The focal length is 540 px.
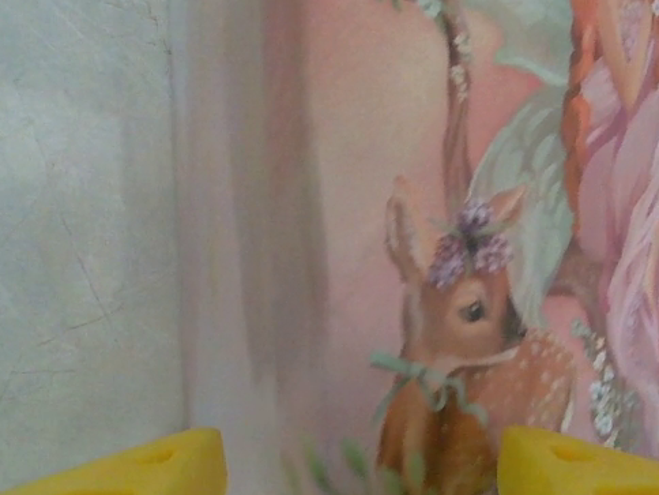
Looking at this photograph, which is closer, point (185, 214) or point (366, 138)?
point (366, 138)

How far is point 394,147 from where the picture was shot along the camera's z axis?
8.7 centimetres

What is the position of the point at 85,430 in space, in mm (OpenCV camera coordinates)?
(-62, 47, 139)

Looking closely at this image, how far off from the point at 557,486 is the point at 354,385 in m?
0.03

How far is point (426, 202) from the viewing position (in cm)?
8.9

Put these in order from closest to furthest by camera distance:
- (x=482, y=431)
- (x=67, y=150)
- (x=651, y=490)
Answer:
(x=651, y=490) < (x=482, y=431) < (x=67, y=150)

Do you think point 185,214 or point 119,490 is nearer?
point 119,490

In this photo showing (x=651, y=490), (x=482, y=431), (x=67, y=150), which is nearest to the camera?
(x=651, y=490)

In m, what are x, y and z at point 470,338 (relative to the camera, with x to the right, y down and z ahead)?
(0.025, 0.016, 0.092)

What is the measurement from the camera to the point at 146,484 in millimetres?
71

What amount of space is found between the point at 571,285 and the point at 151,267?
0.10 m

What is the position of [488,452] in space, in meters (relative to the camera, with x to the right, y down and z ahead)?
(0.028, 0.036, 0.093)

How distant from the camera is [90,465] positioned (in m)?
0.08

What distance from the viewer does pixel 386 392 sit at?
87 mm

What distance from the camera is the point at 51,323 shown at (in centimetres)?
13.5

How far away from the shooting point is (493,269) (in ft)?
0.31

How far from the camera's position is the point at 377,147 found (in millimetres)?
87

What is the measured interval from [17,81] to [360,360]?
0.11m

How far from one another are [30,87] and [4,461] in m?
0.09

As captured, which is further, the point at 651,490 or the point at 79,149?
the point at 79,149

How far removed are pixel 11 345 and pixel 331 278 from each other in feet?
0.30

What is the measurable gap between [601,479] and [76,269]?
0.405ft

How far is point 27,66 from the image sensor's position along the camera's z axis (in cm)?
13.1
